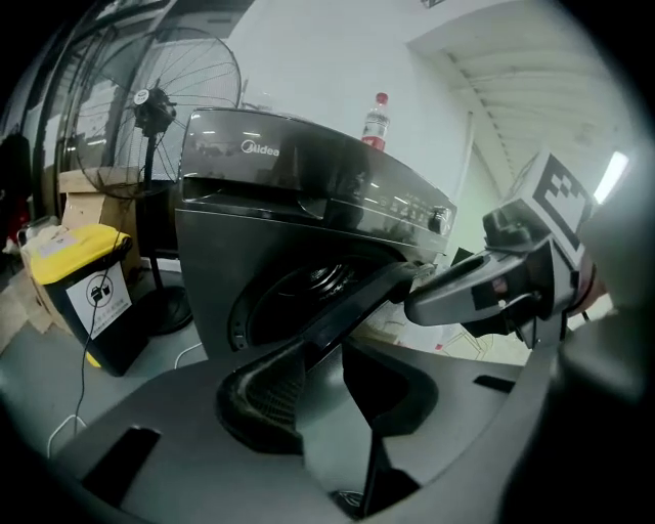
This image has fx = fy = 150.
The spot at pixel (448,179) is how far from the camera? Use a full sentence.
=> As far as I can tell, the spot at pixel (448,179) is 48.5 inches from the camera.
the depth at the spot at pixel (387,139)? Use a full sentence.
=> The spot at pixel (387,139) is at a depth of 34.7 inches.
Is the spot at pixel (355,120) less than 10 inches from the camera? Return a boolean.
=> False
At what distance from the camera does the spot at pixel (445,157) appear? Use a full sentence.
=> Relative to the camera, the spot at pixel (445,157) sits at a depth of 43.3 inches.
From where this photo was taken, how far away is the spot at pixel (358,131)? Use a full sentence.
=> From where the picture was taken, the spot at pixel (358,131) is about 31.7 inches away.
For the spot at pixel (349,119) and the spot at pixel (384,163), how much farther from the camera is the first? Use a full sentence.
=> Compared with the spot at pixel (384,163), the spot at pixel (349,119) is farther from the lens by 21.6 inches.
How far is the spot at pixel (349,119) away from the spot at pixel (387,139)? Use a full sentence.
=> The distance of the spot at pixel (349,119) from the spot at pixel (387,139) is about 12.6 inches.
